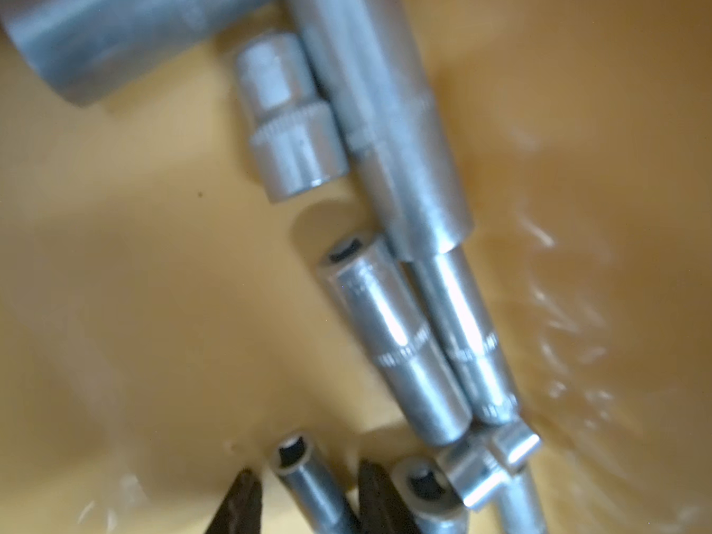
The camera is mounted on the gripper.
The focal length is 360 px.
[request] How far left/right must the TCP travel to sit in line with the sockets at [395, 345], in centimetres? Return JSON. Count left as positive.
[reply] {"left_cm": -1.7}
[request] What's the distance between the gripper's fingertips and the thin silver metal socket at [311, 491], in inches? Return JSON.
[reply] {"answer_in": 0.4}
